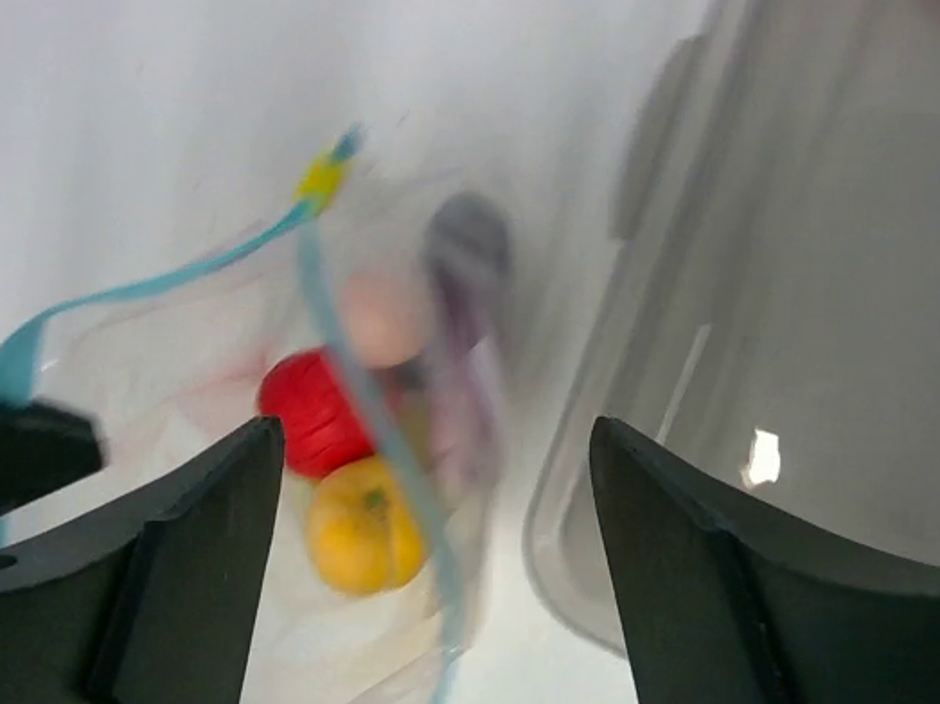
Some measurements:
The left-right offset of the pink egg with respect to the end effector is twenty-six millimetres to the left.
Looking down the gripper's axis, the fingertips are behind the pink egg by one hundred forty-three millimetres.
